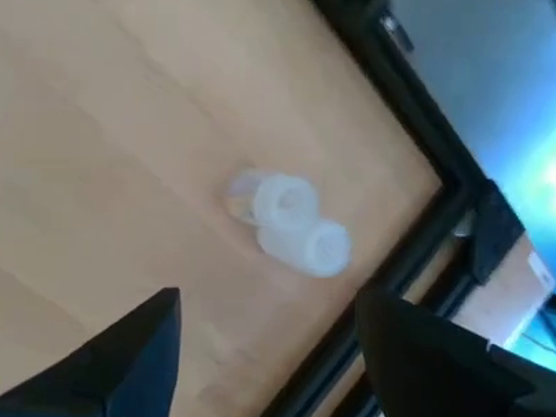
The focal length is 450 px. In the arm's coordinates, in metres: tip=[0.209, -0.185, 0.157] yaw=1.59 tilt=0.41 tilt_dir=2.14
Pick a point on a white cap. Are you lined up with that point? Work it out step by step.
White cap: at (313, 248)
Spot straight below the gripper: (139, 231)
Offset right in the picture ≈ 0.085 m
Offset up in the picture ≈ -0.006 m
Picture right, in the arm's axes = (cos(yaw), sin(yaw)) = (cos(1.59), sin(1.59)) = (-0.019, 1.000)
Picture up, in the arm's axes = (-sin(yaw), cos(yaw)) = (-1.000, -0.019)
Move = offset right × picture right + offset up × picture up = 0.085 × (-0.019, 1.000) + (-0.006) × (-1.000, -0.019) = (0.004, 0.085) m
Target = tip + move = (0.209, -0.185) + (0.004, 0.085) = (0.213, -0.100) m
Distance to move = √(0.004² + 0.085²) = 0.085 m
Lined up (within 0.02 m)? 0.085 ≥ 0.02, so no
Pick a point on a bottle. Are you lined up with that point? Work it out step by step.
Bottle: at (273, 197)
Spot straight below the gripper: (139, 231)
Offset right in the picture ≈ 0.062 m
Offset up in the picture ≈ 0.022 m
Picture right, in the arm's axes = (cos(yaw), sin(yaw)) = (cos(1.59), sin(1.59)) = (-0.019, 1.000)
Picture up, in the arm's axes = (-sin(yaw), cos(yaw)) = (-1.000, -0.019)
Move = offset right × picture right + offset up × picture up = 0.062 × (-0.019, 1.000) + 0.022 × (-1.000, -0.019) = (-0.023, 0.062) m
Target = tip + move = (0.209, -0.185) + (-0.023, 0.062) = (0.186, -0.123) m
Distance to move = √((-0.023)² + 0.062²) = 0.066 m
Lined up (within 0.02 m)? 0.066 ≥ 0.02, so no
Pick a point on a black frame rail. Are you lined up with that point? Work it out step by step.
Black frame rail: at (319, 375)
Spot straight below the gripper: (139, 231)
Offset right in the picture ≈ 0.124 m
Offset up in the picture ≈ -0.107 m
Picture right, in the arm's axes = (cos(yaw), sin(yaw)) = (cos(1.59), sin(1.59)) = (-0.019, 1.000)
Picture up, in the arm's axes = (-sin(yaw), cos(yaw)) = (-1.000, -0.019)
Move = offset right × picture right + offset up × picture up = 0.124 × (-0.019, 1.000) + (-0.107) × (-1.000, -0.019) = (0.105, 0.126) m
Target = tip + move = (0.209, -0.185) + (0.105, 0.126) = (0.314, -0.059) m
Distance to move = √(0.105² + 0.126²) = 0.164 m
Lined up (within 0.02 m)? 0.164 ≥ 0.02, so no
